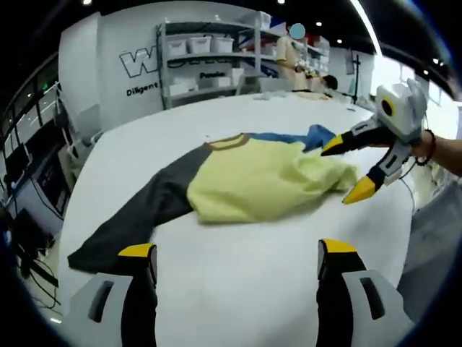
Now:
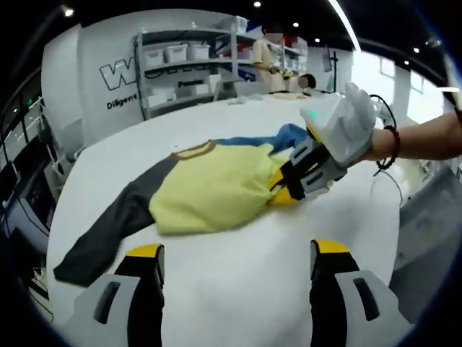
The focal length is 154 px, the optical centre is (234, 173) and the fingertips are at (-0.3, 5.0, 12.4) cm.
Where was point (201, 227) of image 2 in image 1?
[242, 217]
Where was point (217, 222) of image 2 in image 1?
[259, 213]
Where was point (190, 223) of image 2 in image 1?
[232, 212]
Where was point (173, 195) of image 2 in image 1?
[210, 184]
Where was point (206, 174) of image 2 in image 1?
[243, 166]
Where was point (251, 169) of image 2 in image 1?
[289, 165]
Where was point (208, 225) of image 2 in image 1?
[249, 215]
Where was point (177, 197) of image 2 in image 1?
[214, 187]
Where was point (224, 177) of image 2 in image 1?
[262, 170]
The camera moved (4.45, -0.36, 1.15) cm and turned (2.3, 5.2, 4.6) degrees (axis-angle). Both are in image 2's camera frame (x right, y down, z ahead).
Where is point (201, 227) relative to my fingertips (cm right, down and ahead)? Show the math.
Same point in image 1: (242, 217)
Lens distortion: too large to triangulate
Depth ≈ 20.1 cm
Right of the camera ≈ -4.6 cm
Down from the camera ≈ 7.5 cm
From the fingertips = (right, down, depth) - fingertips = (-4.6, 7.5, 20.1) - (-0.3, 5.0, 12.4) = (-4.3, 2.5, 7.7) cm
If I closed now, would that point be between the fingertips? no
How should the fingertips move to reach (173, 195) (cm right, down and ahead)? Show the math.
Same point in image 1: (210, 184)
Lens distortion: too large to triangulate
Depth ≈ 24.3 cm
Right of the camera ≈ -10.2 cm
Down from the camera ≈ 3.7 cm
From the fingertips = (right, down, depth) - fingertips = (-10.2, 3.7, 24.3) - (-0.3, 5.0, 12.4) = (-9.9, -1.3, 11.9) cm
If I closed now, would that point be between the fingertips? no
